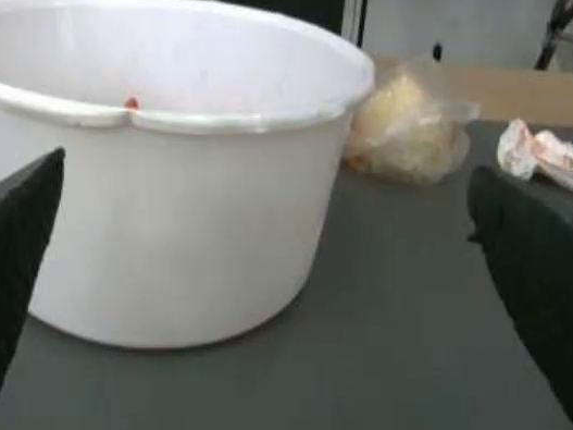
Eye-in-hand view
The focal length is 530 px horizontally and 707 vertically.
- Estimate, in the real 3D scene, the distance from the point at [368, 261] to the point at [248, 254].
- Straight line: 12.1cm.
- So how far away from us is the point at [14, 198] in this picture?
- Roughly 9.8cm from the viewpoint.
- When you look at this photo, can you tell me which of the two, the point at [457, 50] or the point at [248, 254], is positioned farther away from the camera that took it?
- The farther one is the point at [457, 50].
